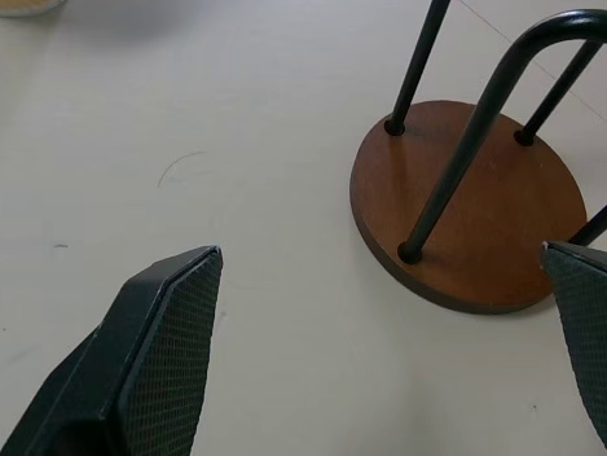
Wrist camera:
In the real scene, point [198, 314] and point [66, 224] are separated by 0.143 metres, point to point.
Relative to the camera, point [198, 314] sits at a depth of 0.091 metres.
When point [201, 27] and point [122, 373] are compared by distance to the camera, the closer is point [122, 373].
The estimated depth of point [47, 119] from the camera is 0.237 metres.
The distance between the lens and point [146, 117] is 0.240 metres.
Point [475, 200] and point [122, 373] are 0.186 metres apart.
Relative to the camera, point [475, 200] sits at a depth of 0.220 metres.
